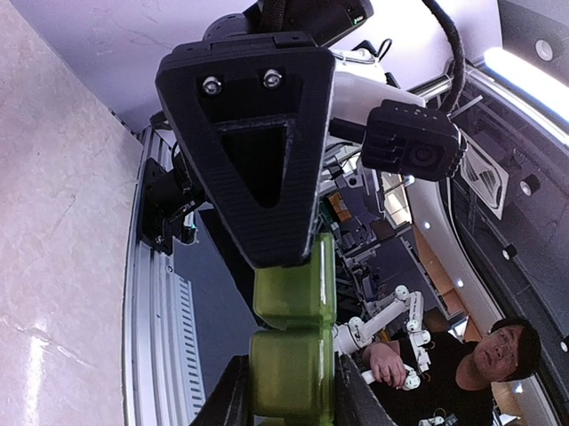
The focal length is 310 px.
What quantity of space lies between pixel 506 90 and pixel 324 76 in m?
0.702

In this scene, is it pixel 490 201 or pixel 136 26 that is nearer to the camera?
pixel 136 26

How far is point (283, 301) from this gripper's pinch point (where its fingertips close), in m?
0.027

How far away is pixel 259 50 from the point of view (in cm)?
10.2

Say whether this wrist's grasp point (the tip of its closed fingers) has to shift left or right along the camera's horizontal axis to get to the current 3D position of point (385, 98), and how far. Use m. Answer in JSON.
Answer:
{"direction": "right", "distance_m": 0.050}

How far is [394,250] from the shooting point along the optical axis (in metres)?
3.593

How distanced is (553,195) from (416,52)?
2989 millimetres

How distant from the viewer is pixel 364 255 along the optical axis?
3.589 metres

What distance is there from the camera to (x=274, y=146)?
0.357 feet

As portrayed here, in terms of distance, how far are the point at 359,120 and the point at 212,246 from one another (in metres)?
0.520

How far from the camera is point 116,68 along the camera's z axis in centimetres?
51.0

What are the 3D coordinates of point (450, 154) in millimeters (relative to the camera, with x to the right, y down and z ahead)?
(82, -29, 141)

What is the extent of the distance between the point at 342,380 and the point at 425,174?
0.120 meters

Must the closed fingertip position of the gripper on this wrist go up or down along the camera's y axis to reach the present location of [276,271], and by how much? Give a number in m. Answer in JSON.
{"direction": "up", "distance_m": 0.034}

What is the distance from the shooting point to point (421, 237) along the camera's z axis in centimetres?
520.5

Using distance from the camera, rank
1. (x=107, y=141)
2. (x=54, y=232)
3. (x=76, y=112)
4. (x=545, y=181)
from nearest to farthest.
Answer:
(x=54, y=232), (x=76, y=112), (x=107, y=141), (x=545, y=181)

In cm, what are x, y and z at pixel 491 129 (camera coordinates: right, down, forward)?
(238.4, -98.1, 302.3)

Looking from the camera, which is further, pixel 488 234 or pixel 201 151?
pixel 488 234

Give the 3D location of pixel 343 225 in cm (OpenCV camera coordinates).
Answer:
(73.8, 15.8, 397.5)

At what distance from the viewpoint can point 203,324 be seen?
0.449 metres

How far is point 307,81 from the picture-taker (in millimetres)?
100

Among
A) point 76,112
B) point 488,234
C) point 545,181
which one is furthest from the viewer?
point 488,234

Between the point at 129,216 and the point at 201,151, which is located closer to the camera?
the point at 201,151

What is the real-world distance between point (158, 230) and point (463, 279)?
16.886 ft

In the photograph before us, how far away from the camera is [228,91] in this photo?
0.333 ft

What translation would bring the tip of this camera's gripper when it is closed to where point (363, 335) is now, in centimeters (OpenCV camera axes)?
(26.1, 36.5, 89.7)

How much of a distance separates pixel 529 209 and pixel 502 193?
0.415 metres
